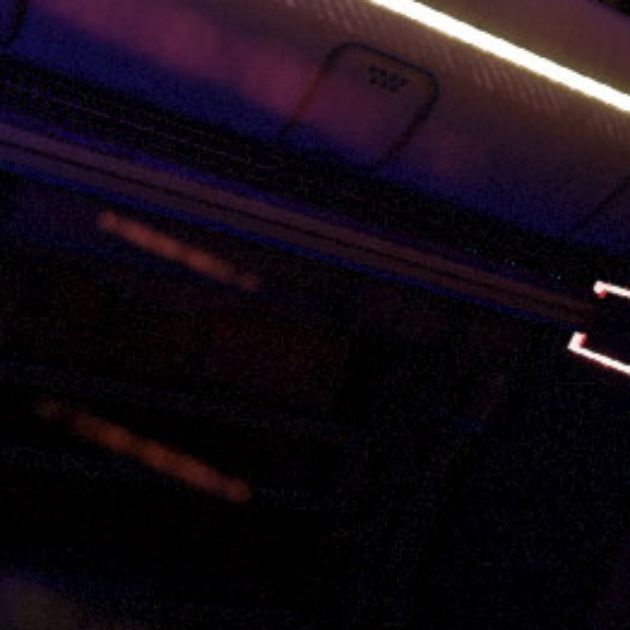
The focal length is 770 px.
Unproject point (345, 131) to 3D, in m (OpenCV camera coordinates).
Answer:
(0.10, -0.88, 3.83)

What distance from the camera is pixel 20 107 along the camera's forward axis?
3367 millimetres

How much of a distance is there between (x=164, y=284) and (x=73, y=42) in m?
1.77

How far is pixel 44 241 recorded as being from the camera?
4191 mm

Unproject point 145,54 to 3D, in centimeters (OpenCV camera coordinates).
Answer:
(-75, -113, 327)

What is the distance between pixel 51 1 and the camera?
300cm

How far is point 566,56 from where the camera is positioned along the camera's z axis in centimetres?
412

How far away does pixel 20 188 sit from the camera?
406 centimetres

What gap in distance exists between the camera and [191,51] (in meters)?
3.31

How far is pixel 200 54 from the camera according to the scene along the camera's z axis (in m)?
3.34

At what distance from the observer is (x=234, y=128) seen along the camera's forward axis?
148 inches

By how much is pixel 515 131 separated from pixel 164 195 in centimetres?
176

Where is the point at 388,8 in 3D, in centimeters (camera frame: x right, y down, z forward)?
(29, -137, 361)

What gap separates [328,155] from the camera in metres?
3.97
